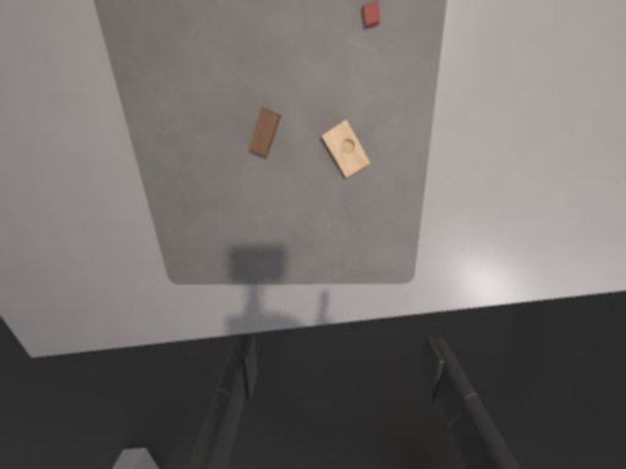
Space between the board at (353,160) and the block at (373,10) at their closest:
0.098 m
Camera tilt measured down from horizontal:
67 degrees
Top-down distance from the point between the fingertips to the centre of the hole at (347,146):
0.059 m
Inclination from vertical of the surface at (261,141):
90 degrees
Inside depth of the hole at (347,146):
0.008 m
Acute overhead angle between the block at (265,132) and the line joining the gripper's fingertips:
68 degrees
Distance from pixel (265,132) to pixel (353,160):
0.116 m
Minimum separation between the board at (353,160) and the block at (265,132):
0.057 m
